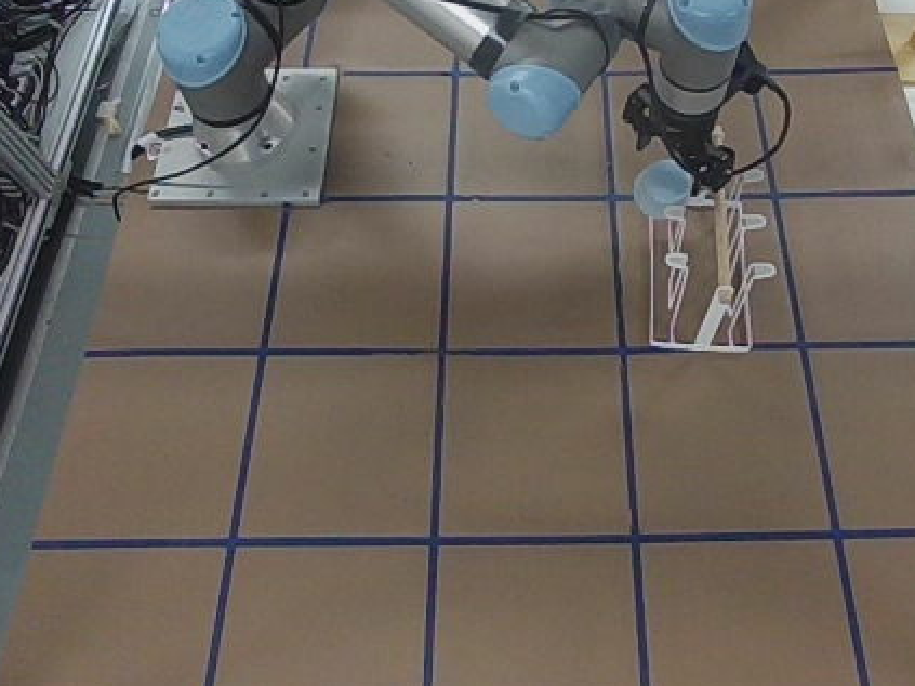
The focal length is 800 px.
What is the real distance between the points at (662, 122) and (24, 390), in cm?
173.5
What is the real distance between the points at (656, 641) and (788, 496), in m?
0.23
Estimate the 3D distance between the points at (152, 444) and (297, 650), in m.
0.31
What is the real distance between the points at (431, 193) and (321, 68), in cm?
30.2
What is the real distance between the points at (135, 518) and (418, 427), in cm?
35.0
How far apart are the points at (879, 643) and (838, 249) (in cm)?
50.0
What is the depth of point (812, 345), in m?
1.06
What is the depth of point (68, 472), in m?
0.98
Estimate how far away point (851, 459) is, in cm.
98.4
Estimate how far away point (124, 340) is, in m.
1.07
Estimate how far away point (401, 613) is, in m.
0.91
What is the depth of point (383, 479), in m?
0.98
